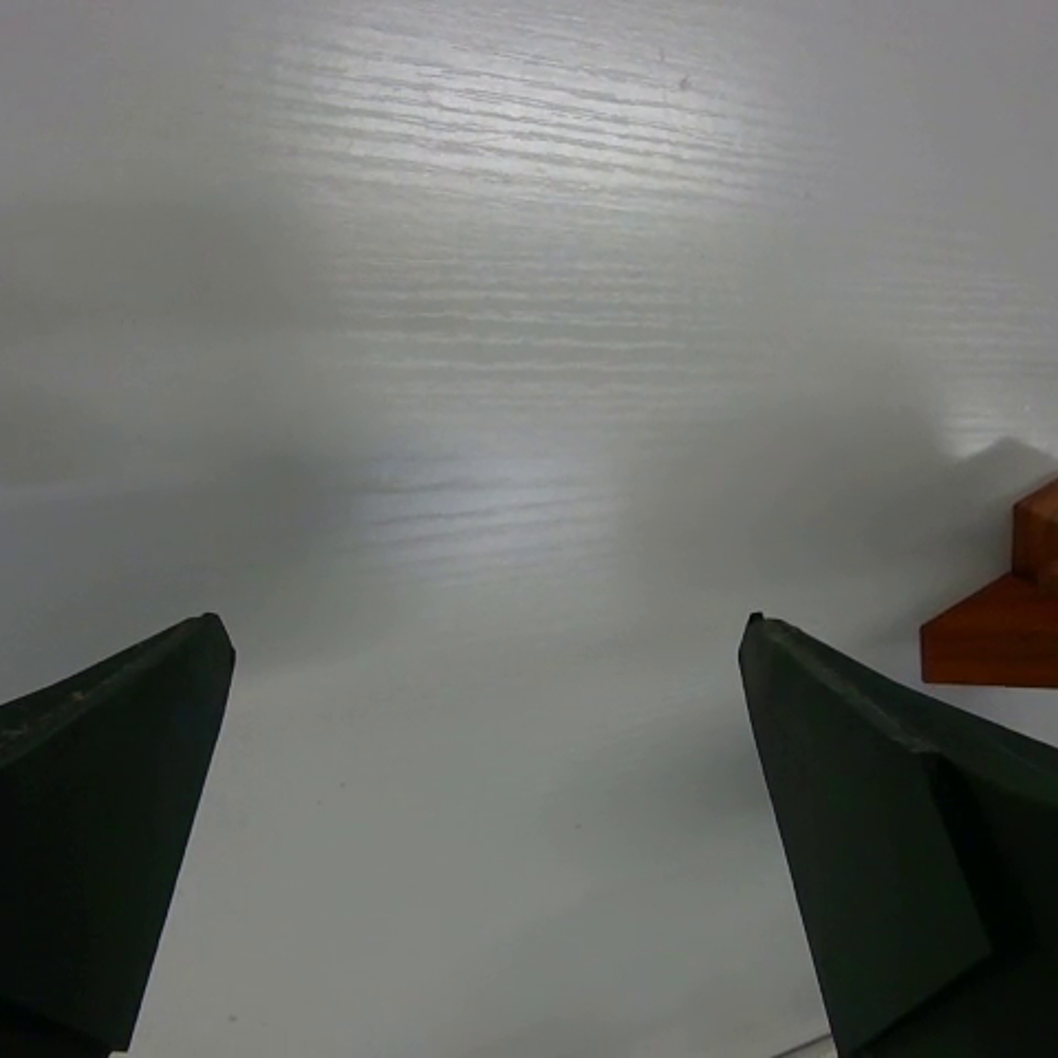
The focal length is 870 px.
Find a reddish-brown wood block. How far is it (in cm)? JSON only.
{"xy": [1008, 638], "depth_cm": 29.2}
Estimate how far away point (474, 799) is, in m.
0.250
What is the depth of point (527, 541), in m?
0.218
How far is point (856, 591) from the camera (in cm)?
27.8
